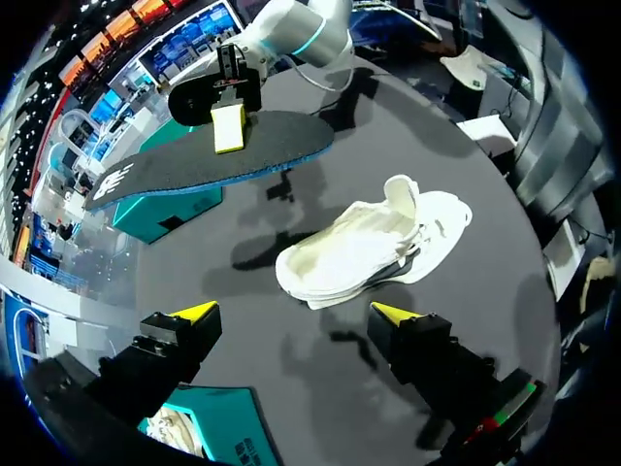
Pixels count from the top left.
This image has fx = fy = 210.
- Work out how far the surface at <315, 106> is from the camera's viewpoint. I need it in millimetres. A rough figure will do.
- 505 mm
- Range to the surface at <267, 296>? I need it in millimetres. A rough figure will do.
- 329 mm
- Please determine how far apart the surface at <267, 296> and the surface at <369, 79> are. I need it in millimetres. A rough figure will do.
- 691 mm
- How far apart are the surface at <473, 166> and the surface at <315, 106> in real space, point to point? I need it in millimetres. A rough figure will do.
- 437 mm
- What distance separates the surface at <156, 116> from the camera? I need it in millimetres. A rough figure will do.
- 3363 mm
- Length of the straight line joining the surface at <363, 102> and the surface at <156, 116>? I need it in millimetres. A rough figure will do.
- 5278 mm
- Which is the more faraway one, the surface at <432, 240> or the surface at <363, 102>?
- the surface at <363, 102>
